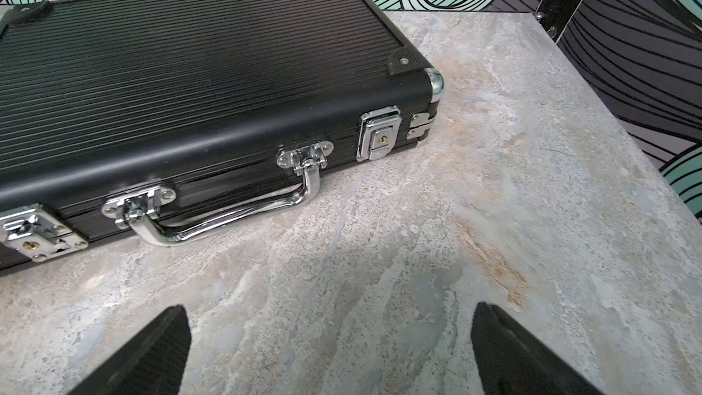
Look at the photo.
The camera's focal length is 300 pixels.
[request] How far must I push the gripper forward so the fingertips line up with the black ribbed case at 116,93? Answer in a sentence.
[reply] The black ribbed case at 116,93 lies ahead of the gripper tips, along the gripper axis, by 4.2 inches.
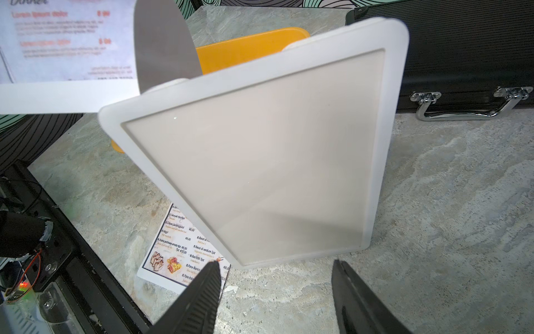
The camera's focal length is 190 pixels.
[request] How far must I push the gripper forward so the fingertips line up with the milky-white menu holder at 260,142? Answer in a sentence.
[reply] The milky-white menu holder at 260,142 lies ahead of the gripper tips, along the gripper axis, by 1.9 inches.
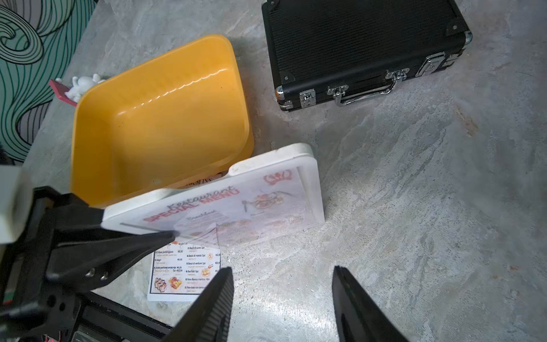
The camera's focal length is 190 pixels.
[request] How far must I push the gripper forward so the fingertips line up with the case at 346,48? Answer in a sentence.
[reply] The case at 346,48 lies ahead of the gripper tips, along the gripper axis, by 11.8 inches.
